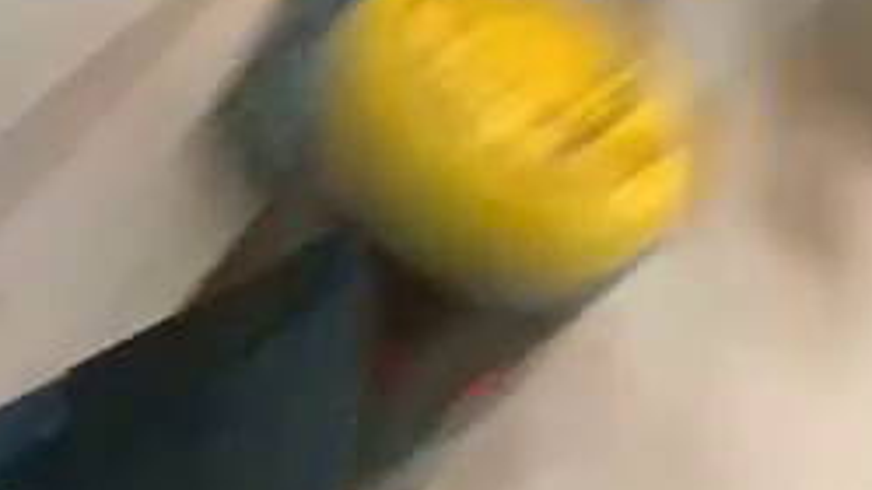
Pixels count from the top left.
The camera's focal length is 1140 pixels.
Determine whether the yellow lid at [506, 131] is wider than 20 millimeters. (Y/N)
Y.
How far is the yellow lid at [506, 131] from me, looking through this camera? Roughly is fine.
Looking through the camera, the yellow lid at [506, 131] is about 13 centimeters away.
